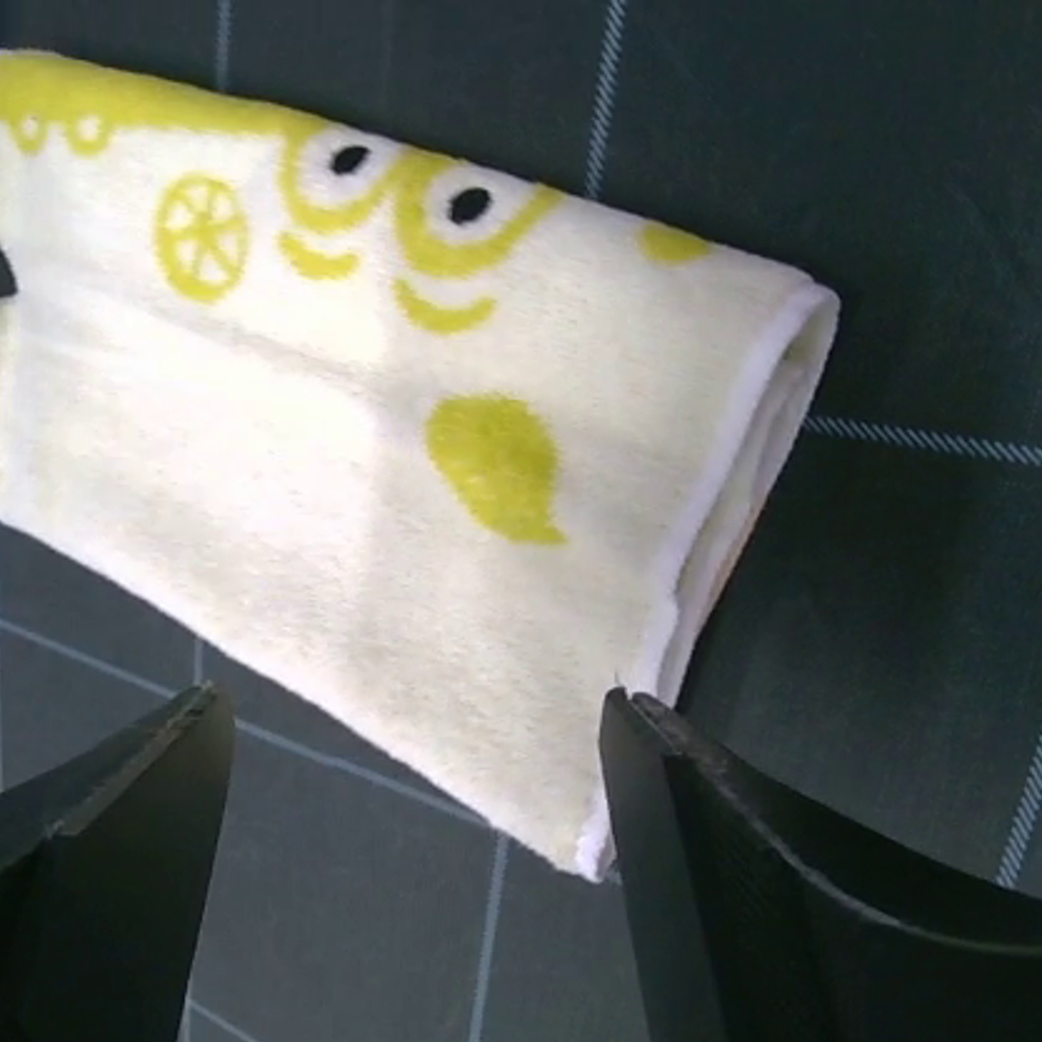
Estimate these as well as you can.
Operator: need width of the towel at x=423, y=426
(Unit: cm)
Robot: 13.0cm.
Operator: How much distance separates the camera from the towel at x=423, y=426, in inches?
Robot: 8.3in.
